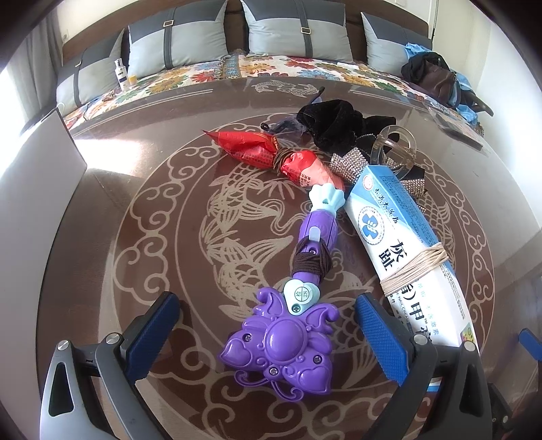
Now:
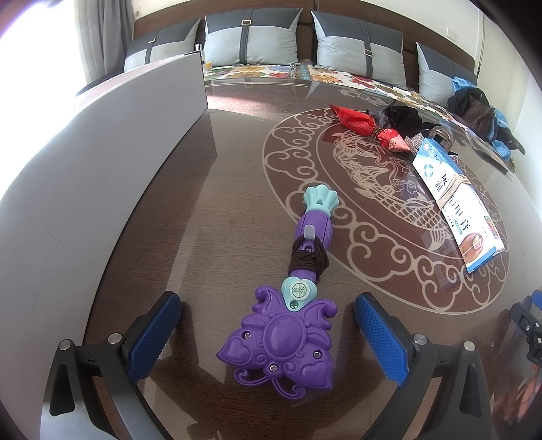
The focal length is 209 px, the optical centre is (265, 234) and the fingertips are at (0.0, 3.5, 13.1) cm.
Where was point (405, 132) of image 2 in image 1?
[333, 146]
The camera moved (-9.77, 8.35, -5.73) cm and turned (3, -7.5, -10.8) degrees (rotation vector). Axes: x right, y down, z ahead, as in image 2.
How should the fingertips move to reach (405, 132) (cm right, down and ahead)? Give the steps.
Same point in image 1: (333, 146)
Lens distortion: too large to triangulate
Depth by eye ≈ 20.7 cm
Right of the camera ≈ 18.6 cm
Down from the camera ≈ -13.6 cm
Offset = (right, down, depth) - fingertips = (18.6, -13.6, 20.7) - (0.0, 3.5, 13.1) = (18.6, -17.1, 7.6) cm
If I closed now, would that point be between the fingertips? no
